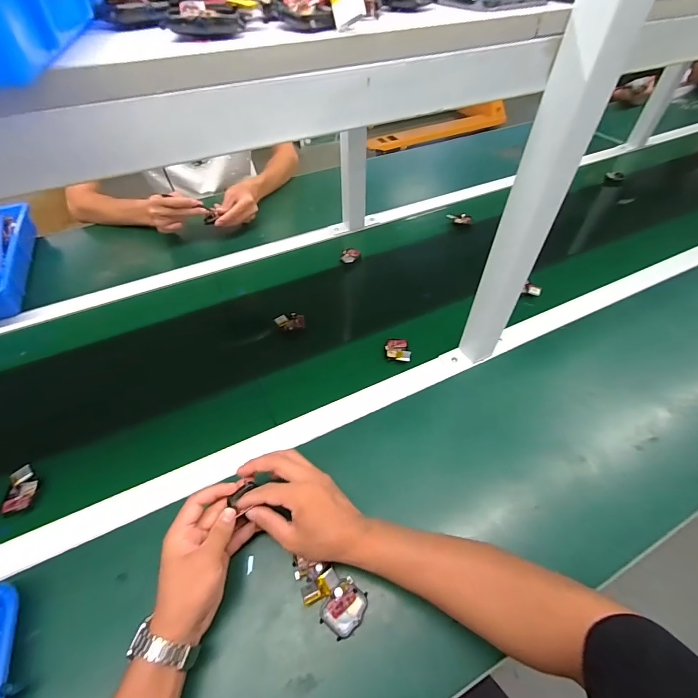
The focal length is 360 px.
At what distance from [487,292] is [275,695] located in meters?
0.50

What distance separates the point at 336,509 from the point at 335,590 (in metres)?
0.09

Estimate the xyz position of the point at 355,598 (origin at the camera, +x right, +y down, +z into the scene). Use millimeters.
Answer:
(7, 260, 374)

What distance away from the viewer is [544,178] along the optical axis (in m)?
0.35

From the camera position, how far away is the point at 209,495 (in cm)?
37.6

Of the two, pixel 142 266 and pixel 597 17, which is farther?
pixel 142 266

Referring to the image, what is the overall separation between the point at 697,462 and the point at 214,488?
0.64 m

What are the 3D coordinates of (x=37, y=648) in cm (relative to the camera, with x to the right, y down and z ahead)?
(-30.5, 29.4, 35.2)

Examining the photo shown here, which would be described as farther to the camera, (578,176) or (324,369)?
(578,176)

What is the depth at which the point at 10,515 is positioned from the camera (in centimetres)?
43.1

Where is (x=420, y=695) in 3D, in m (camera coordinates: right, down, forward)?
(0.065, 0.314, 0.325)

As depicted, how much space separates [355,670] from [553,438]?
0.37 meters

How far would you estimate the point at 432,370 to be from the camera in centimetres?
56.3

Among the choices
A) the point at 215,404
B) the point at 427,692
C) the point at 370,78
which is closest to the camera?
the point at 370,78

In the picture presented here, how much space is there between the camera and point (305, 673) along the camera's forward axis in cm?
34.2

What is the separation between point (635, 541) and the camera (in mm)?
411

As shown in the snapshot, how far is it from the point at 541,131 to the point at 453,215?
1.600 feet

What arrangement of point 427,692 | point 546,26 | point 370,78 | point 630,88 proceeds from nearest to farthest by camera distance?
point 370,78, point 546,26, point 427,692, point 630,88

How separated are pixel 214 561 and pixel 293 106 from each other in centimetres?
40.1

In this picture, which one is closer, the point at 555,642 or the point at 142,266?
the point at 555,642

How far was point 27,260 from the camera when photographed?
28.55 inches

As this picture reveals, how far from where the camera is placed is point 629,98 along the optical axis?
1.16 meters

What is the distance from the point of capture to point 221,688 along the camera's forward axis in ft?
1.07
